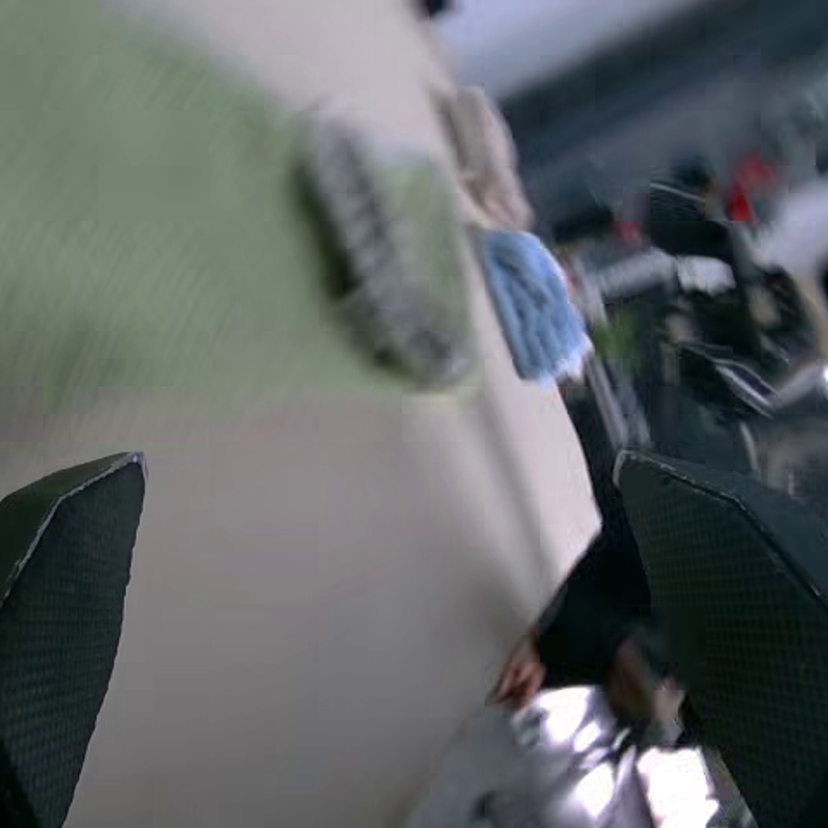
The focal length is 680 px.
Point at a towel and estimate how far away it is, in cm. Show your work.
Pixel: (539, 318)
Edge pixels: (512, 233), (560, 377)
Apparent span = sqrt((560 - 512)^2 + (377 - 233)^2) = 152 px
Actual span: about 13.9 cm
Depth = focal length * actual span / apparent span = 680 * 13.9 / 152 = 62.2 cm
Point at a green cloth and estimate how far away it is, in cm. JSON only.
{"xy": [114, 232], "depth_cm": 13.6}
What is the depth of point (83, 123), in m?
0.14
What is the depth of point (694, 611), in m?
0.08
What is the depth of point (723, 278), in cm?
30.7
